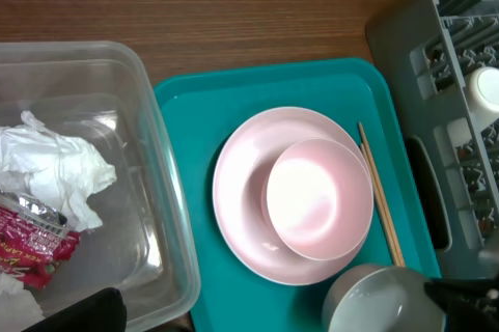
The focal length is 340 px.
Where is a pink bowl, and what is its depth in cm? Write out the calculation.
Position in the image: (320, 193)
Edges: (319, 139), (319, 259)
Span in the image = 259 - 139 = 120 px
True span ≈ 12.3 cm
Distance from the camera = focal length × true span / span in the image = 340 × 12.3 / 120 = 34.9 cm
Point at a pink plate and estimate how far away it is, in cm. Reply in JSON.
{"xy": [282, 126], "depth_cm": 36.3}
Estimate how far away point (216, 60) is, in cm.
36.1
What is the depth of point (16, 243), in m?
0.23
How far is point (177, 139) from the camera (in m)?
0.33
